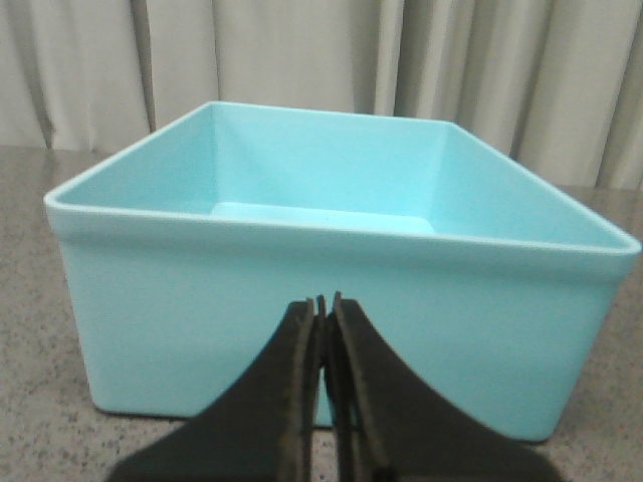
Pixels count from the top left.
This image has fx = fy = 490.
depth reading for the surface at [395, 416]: 7 centimetres
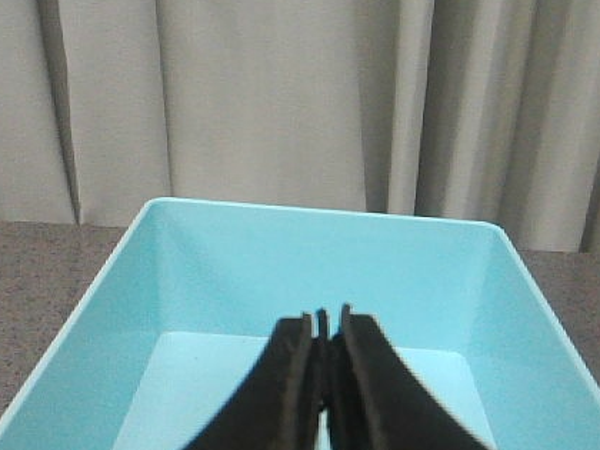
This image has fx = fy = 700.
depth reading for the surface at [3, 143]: 63 centimetres
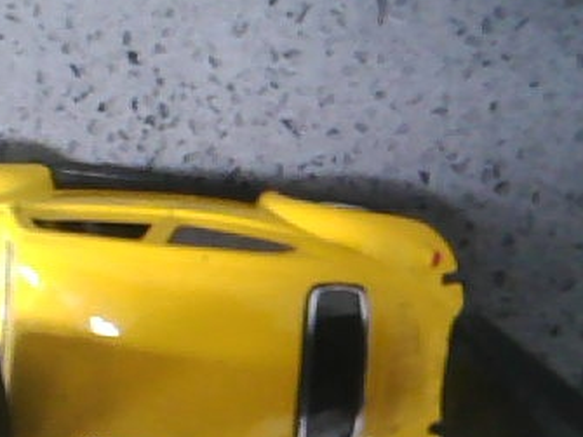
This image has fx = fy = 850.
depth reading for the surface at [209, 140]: 16 centimetres
